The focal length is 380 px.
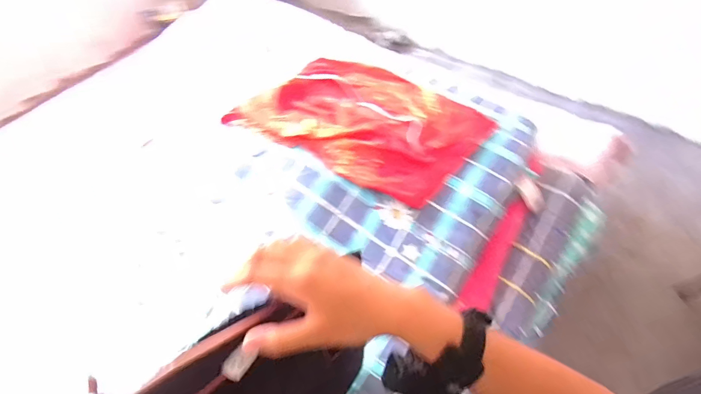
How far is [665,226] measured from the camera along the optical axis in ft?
4.806

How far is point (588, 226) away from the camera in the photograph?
3.415 feet

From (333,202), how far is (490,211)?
1.272ft

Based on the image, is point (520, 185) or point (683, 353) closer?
point (520, 185)

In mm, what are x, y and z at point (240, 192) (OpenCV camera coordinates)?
(-282, -12, 970)

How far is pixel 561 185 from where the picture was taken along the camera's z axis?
1.063m

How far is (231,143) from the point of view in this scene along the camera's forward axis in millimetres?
1043

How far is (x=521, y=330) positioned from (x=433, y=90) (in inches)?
27.79

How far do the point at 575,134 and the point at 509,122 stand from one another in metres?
0.418

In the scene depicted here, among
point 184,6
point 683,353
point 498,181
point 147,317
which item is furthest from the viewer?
point 184,6

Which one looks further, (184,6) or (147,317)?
(184,6)

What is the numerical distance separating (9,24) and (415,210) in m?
2.161

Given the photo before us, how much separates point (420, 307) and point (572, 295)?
1.348 meters

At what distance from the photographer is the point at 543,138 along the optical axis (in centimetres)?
143.2

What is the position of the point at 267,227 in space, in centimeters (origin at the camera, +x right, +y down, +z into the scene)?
(-20.1, 7.5, 92.2)

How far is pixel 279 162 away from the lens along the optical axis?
994 millimetres

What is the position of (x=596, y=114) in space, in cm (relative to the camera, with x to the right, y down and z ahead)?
(120.2, -40.3, 185.5)

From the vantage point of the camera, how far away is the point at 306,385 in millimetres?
734

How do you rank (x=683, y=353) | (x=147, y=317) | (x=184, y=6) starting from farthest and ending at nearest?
(x=184, y=6) → (x=683, y=353) → (x=147, y=317)

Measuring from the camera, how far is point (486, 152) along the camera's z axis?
100.0 cm

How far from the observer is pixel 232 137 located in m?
1.054

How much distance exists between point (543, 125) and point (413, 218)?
0.800 meters

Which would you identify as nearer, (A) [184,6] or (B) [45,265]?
(B) [45,265]
